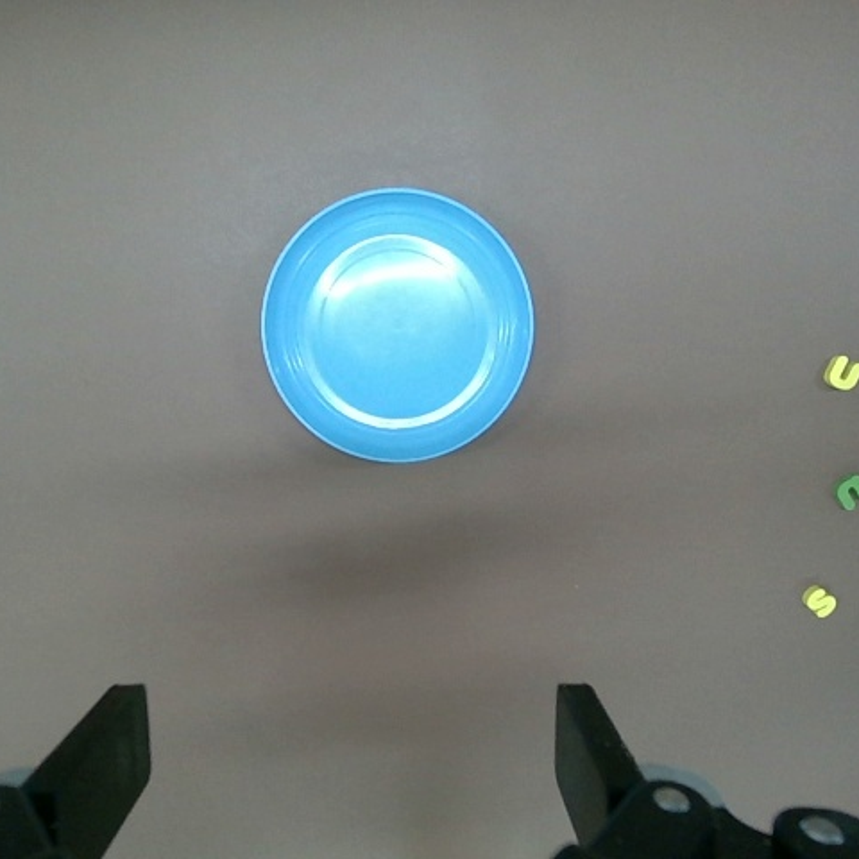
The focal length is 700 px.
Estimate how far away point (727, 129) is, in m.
0.506
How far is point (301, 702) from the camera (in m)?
0.580
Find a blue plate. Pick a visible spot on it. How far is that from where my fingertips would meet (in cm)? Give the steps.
Where the fingertips would meet: at (353, 699), depth ≈ 16.4 cm
Blue plate: at (398, 321), depth ≈ 52.0 cm
Ahead = object depth − fingertip depth = 52.0 − 16.4 = 35.6 cm
Right of the fingertips ≈ 1.1 cm
Down from the fingertips ≈ -14.9 cm
Distance = √(ahead² + right² + down²) = √(35.6² + 1.1² + (-14.9)²) = 38.6 cm
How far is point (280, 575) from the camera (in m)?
0.559
